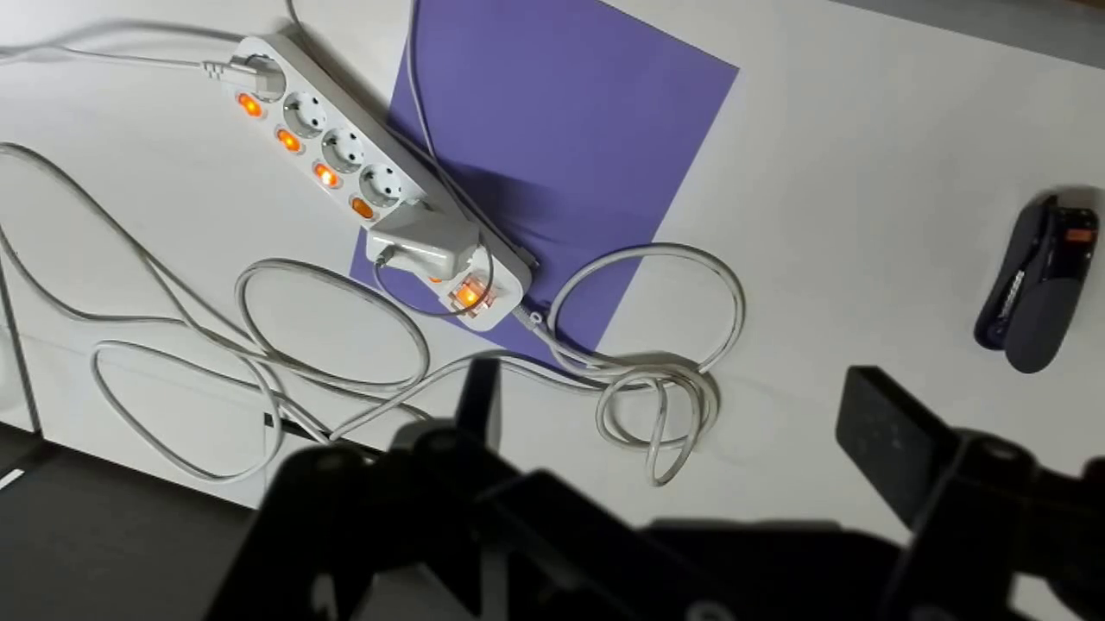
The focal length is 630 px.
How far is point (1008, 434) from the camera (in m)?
0.587
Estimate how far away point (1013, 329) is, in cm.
50.0
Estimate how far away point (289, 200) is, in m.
0.622
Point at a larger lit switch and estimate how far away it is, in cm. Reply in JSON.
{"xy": [468, 296], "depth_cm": 58.3}
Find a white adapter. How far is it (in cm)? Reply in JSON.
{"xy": [427, 241], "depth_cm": 49.0}
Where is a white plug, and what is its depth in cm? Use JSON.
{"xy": [260, 78], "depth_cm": 51.2}
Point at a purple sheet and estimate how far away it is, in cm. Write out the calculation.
Pixel: (570, 113)
Opposite edges: (417, 76), (672, 201)
Size in pixels = √((672 − 417)² + (201 − 76)²) = 284 px
True size ≈ 24.3 cm
Distance = focal length × true size / size in pixels = 630 × 24.3 / 284 = 53.9 cm
